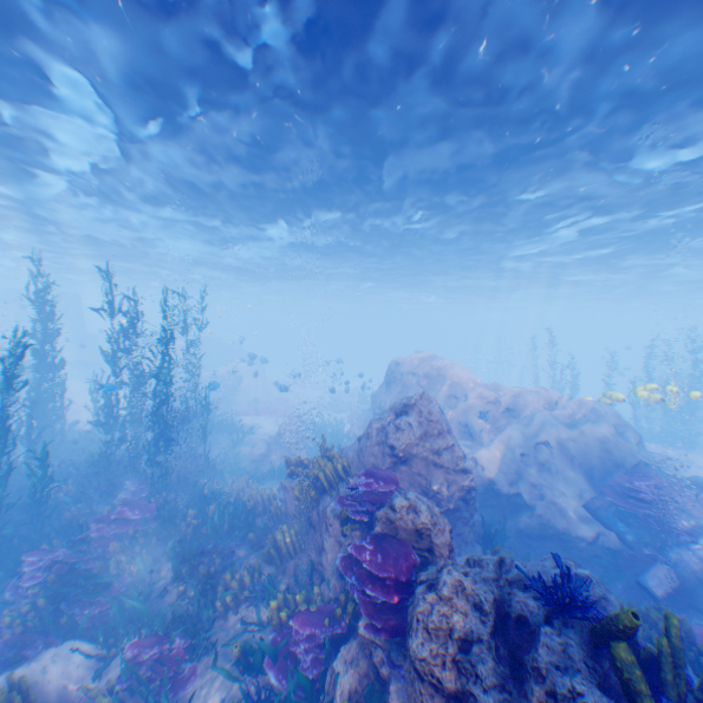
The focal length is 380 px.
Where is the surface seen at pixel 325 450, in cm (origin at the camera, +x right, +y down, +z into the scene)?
(-79, 296, 1139)

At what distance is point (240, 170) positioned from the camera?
14762 millimetres

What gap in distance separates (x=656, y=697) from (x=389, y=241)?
22.8m

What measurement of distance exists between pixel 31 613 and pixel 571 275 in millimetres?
37990

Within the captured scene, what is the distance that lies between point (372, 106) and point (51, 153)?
40.2ft

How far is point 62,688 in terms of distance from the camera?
649 cm

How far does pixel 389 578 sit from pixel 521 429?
10.5 metres

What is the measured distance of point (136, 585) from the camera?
8.13 metres

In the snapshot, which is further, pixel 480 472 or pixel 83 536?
pixel 480 472

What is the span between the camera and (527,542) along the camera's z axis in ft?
37.2

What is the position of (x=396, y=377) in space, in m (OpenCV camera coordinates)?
(2.32, 1.33, 19.91)

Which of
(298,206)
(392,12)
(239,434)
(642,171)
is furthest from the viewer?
(239,434)

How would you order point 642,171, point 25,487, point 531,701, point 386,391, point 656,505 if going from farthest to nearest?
point 386,391
point 642,171
point 25,487
point 656,505
point 531,701

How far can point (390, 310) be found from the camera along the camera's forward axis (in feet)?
220

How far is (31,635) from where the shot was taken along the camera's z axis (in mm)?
7522

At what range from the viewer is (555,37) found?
8.15 metres

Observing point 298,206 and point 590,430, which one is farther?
point 298,206

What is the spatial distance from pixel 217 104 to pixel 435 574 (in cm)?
1252

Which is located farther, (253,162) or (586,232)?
(586,232)

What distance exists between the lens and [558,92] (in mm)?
9910

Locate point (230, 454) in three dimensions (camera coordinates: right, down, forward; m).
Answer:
(-6.38, 5.39, 19.91)

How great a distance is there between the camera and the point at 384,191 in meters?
16.5

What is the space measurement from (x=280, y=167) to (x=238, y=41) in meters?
6.01
